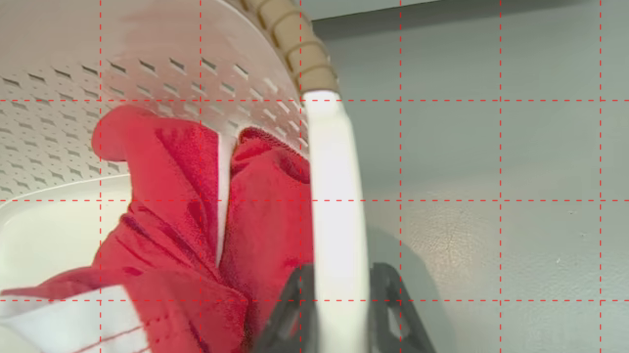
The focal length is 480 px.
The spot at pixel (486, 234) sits 9.3 in from the camera.
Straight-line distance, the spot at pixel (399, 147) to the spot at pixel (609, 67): 4.5 in.
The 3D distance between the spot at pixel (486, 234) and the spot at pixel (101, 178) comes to 8.3 in.
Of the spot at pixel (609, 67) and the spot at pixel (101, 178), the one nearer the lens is the spot at pixel (609, 67).
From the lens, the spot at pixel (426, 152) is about 10.3 in away.
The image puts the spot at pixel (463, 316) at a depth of 8.9 in.
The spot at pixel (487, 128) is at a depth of 10.0 in.
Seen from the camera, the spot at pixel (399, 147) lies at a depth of 10.4 in.
